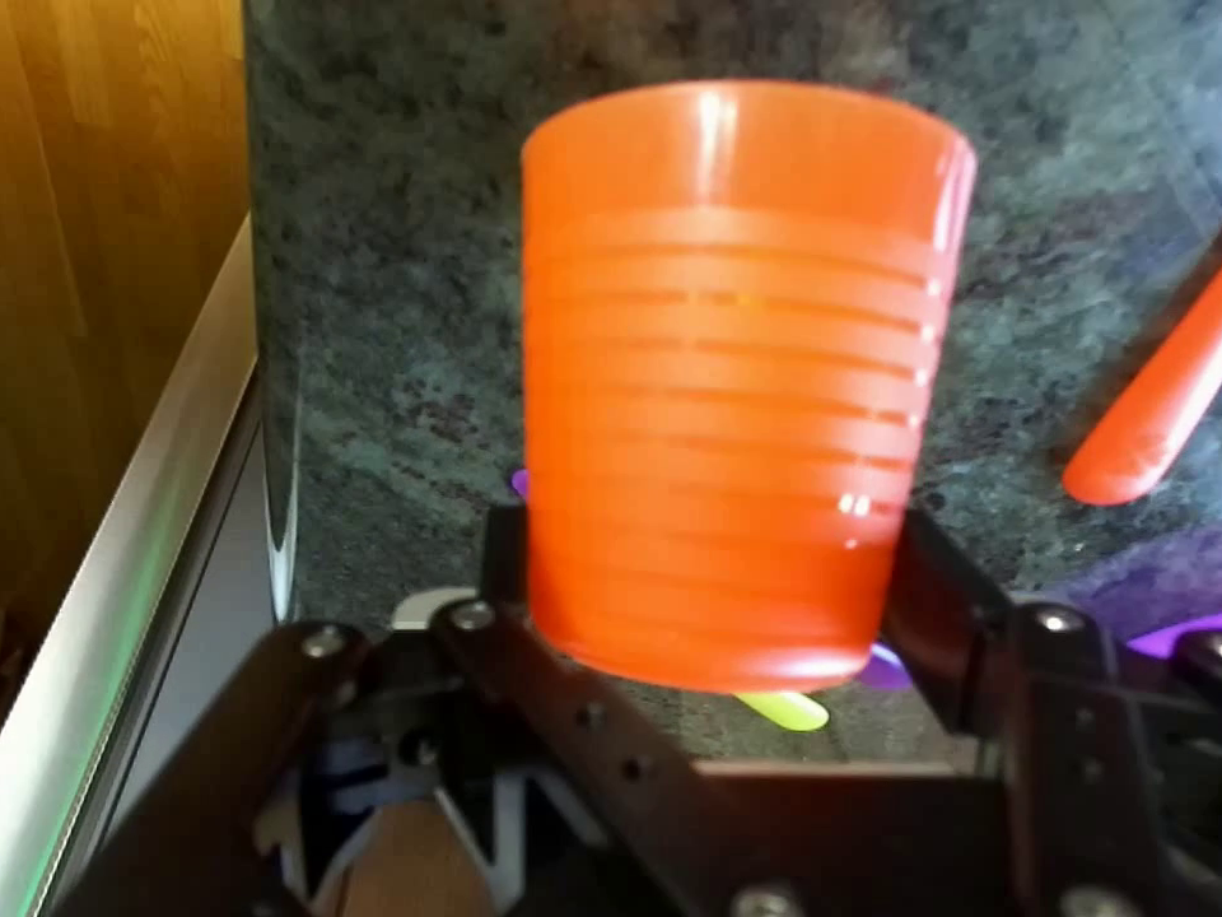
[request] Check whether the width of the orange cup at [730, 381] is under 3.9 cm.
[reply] No
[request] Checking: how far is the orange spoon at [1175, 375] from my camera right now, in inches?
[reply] The depth is 8.5 in.
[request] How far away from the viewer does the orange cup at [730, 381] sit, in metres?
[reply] I'd estimate 0.127 m.
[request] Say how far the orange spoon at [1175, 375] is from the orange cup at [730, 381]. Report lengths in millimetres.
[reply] Just about 150 mm.
